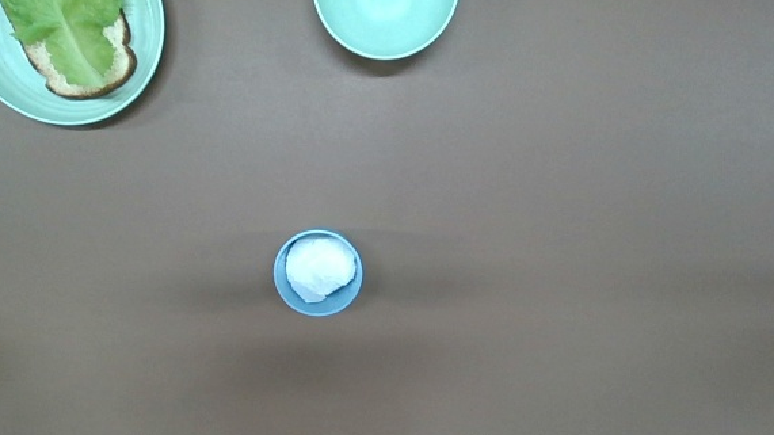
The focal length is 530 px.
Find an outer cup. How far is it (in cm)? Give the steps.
Position in the image: (342, 298)
Edge pixels: (287, 241), (349, 303)
Size in the image = √((349 − 287)² + (303 − 241)²) = 88 px
Real size ≈ 8.4 cm
Depth = focal length × real size / size in the image = 530 × 8.4 / 88 = 50.6 cm
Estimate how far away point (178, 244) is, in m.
0.57
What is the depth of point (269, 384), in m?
0.60
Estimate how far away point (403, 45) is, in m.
0.51
